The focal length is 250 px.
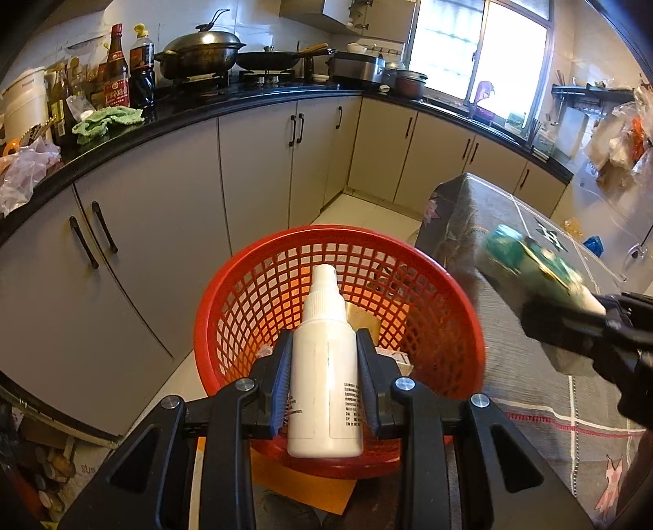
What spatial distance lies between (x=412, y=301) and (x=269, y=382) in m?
0.185

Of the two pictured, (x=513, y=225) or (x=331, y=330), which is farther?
(x=513, y=225)

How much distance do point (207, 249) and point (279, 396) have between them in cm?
72.7

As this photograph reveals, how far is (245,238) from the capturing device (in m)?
0.885

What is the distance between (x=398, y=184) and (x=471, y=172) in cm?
50.5

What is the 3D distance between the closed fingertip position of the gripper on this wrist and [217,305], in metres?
0.084

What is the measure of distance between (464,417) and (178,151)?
2.069ft

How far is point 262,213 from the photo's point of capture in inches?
36.20

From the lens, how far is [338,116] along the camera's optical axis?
1.125m

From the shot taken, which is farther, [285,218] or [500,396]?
[285,218]

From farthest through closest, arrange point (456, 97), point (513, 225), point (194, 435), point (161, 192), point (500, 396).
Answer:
point (456, 97) > point (161, 192) > point (513, 225) > point (500, 396) > point (194, 435)

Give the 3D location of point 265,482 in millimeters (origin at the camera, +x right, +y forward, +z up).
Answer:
(-66, 199, -236)

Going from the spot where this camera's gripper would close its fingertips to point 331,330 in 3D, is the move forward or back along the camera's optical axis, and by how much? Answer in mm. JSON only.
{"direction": "back", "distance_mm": 27}

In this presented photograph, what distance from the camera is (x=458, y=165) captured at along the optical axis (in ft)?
4.182

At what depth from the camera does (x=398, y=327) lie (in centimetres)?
24.9

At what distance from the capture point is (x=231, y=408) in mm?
64

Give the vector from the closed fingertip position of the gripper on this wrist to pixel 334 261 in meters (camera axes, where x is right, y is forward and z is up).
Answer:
(0.010, 0.120, 0.044)

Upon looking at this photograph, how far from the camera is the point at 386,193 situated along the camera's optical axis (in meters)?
1.637

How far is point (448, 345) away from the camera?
7.24 inches

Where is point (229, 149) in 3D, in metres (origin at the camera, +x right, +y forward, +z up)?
(-0.266, 0.604, 0.340)

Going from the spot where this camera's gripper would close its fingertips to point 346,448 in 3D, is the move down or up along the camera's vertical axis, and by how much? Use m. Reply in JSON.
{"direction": "down", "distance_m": 0.029}

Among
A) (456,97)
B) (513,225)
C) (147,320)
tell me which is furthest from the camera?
(456,97)

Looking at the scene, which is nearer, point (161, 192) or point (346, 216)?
point (161, 192)

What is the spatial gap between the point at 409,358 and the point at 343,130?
135.4 centimetres

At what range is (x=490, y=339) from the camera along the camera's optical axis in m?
0.164

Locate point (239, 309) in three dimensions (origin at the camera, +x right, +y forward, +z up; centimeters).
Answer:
(-7.1, 20.1, -3.2)

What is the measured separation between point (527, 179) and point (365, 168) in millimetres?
1100
